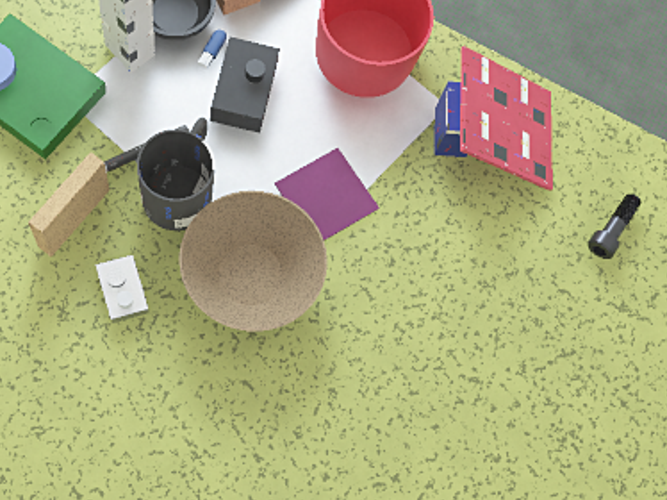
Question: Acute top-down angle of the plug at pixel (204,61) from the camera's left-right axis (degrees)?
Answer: 65 deg.

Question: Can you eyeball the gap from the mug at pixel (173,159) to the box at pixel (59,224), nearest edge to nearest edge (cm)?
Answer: 3.5 cm.

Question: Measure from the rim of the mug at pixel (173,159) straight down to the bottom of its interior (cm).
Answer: 8.7 cm.

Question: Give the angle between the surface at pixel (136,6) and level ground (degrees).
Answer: 90 deg.

